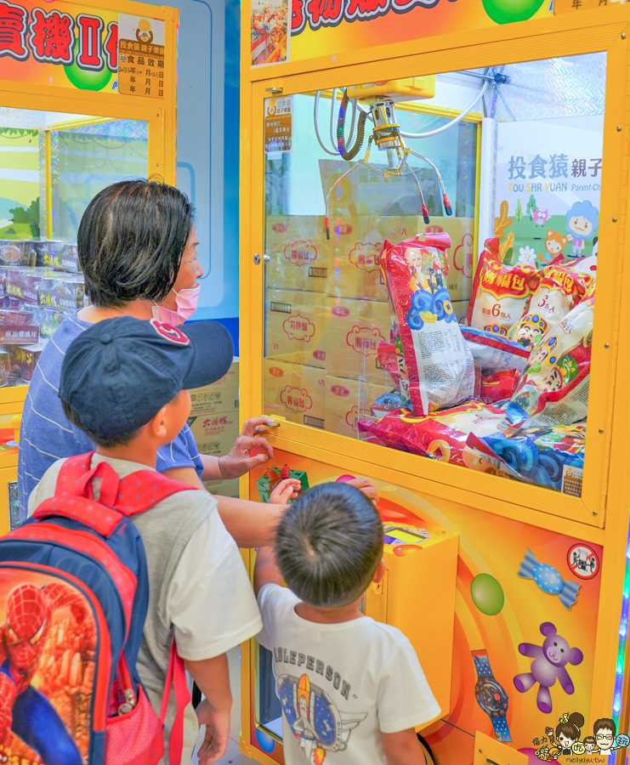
The depth offset of the glass window panel at pixel x=508, y=297 relative to the blue t-shirt at pixel x=64, y=434 is 55 cm.
The depth offset of the woman with short hair at pixel x=148, y=289 relative to the navy baseball cap at pixel x=139, y=369 is 26 cm.
The depth offset of pixel x=551, y=263 relative to pixel x=570, y=534 is 38 cm.
The camera is separated from the black ribbed hose at pixel x=340, y=130 by 241 cm.
Along the camera's viewing axis, pixel x=314, y=339 is 253 cm out.
